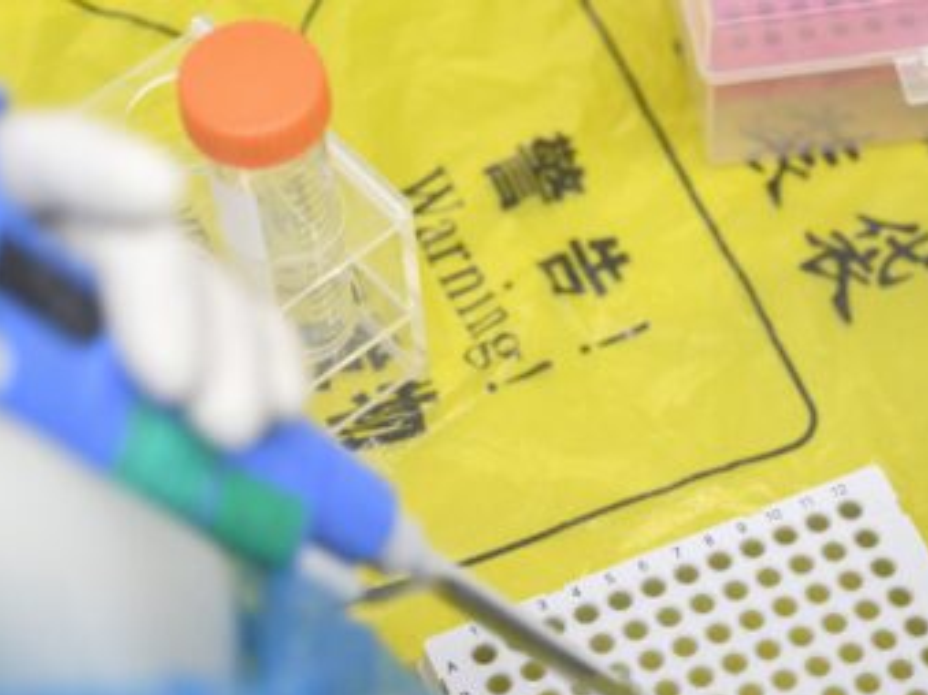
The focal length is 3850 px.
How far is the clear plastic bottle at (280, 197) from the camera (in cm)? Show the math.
Edges: (264, 19), (315, 375)
Physical size ≈ 8.7 cm
Apparent size = √((315 - 264)² + (375 - 19)²) = 360 px
Depth = focal length × physical size / apparent size = 3850 × 8.7 / 360 = 93.0 cm
